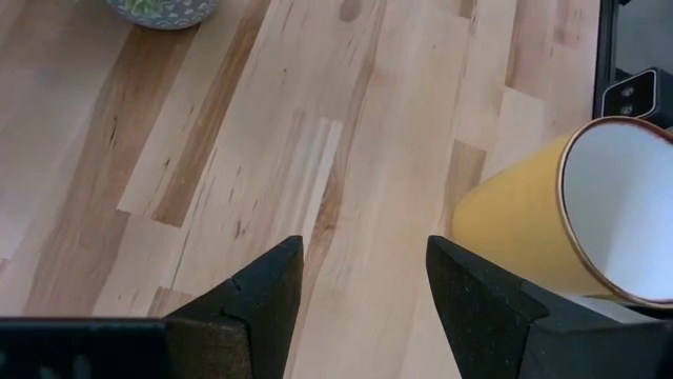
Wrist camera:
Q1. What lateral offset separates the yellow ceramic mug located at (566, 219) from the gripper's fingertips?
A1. Right: 3.7 inches.

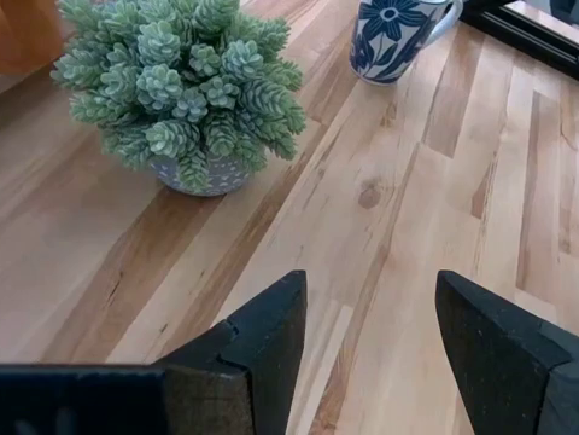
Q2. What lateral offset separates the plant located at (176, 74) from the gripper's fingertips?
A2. Left: 3.7 inches.

